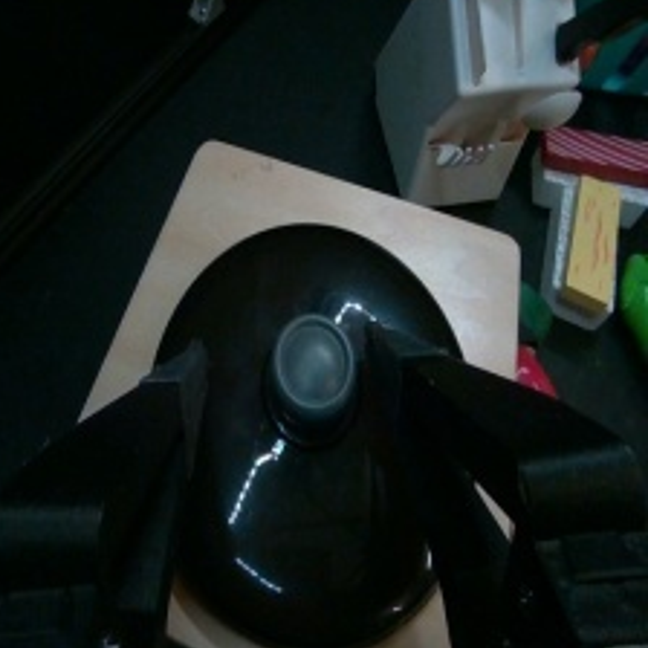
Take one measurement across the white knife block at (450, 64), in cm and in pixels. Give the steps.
Physical span ≈ 9.3 cm
Edge pixels: (397, 29), (525, 114)
Span in the image = √((525 - 397)² + (114 - 29)²) = 154 px
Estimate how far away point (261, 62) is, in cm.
37.2
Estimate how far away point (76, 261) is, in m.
0.304
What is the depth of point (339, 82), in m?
0.362
